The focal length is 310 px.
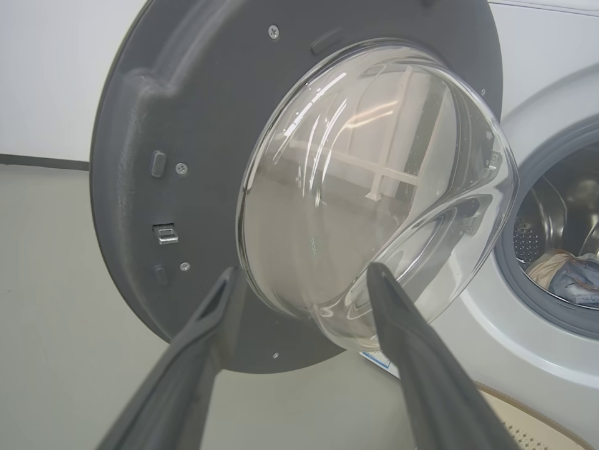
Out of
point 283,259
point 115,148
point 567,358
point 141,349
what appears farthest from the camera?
point 141,349

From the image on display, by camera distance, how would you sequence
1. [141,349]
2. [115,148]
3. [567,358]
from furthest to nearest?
[141,349], [567,358], [115,148]

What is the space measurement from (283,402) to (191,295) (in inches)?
18.16

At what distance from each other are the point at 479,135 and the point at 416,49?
10.1cm

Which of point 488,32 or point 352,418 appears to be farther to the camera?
point 352,418

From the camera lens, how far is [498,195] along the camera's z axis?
294 millimetres

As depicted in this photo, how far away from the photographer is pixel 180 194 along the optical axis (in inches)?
8.00

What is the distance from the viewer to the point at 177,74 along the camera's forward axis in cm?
17.4

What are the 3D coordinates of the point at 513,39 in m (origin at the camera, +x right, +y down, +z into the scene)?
(0.277, -0.240, 0.367)

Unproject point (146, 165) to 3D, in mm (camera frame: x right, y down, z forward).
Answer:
(-92, -35, 186)

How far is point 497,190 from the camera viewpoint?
29.1 cm

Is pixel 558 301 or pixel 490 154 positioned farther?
pixel 558 301

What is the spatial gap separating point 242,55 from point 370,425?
0.645 metres

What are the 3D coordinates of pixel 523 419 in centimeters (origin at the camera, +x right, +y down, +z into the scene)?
(37.7, 32.8, 48.8)

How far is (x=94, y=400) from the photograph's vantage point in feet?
1.803

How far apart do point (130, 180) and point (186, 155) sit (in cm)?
3.6

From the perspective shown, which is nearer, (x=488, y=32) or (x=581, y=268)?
(x=488, y=32)

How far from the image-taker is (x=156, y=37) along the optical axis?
0.567ft

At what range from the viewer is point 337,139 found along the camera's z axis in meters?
0.222

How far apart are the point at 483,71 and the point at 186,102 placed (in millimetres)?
300

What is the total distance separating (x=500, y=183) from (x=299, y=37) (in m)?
0.232

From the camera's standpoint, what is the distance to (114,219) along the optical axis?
0.196m

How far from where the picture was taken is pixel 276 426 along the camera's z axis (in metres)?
0.555
